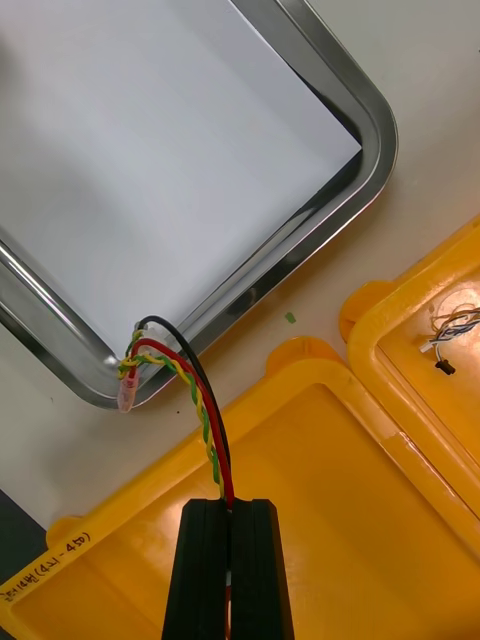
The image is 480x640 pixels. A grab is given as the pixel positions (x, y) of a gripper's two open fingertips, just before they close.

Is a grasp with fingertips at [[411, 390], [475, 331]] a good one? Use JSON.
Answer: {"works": false, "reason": "blocked"}

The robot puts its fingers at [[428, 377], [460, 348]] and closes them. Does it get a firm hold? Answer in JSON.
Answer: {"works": true}

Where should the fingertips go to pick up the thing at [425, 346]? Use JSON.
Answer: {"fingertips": [[406, 320], [462, 388]]}

